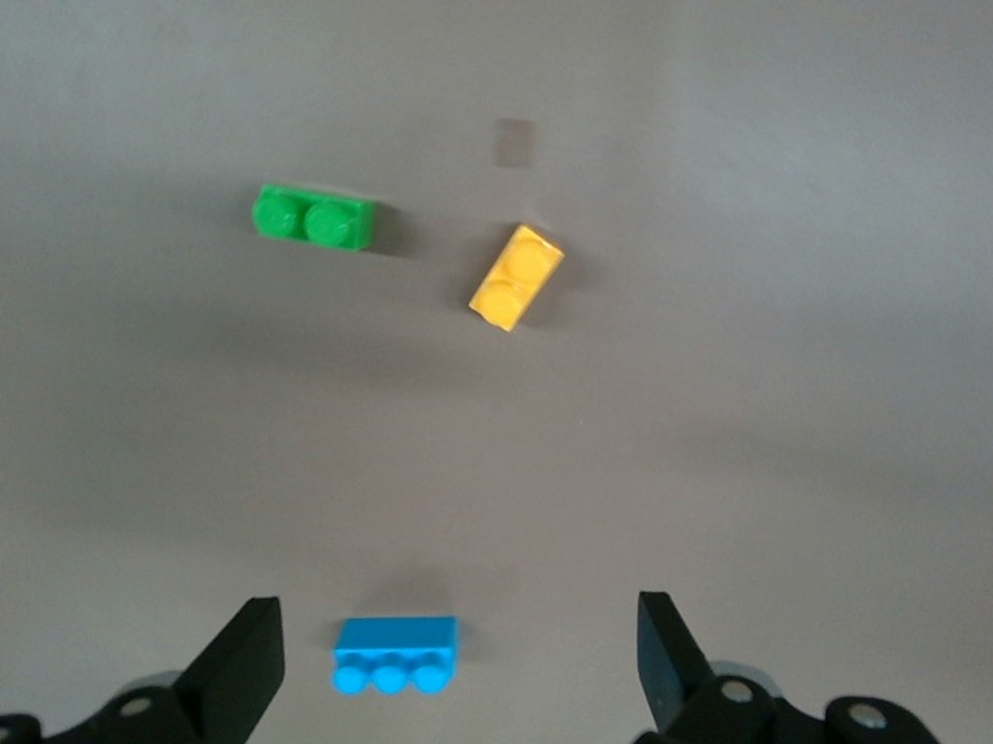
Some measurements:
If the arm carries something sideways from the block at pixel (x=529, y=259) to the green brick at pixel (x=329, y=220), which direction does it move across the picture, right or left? Left
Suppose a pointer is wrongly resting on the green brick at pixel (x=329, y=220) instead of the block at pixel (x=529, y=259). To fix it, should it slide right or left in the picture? Right
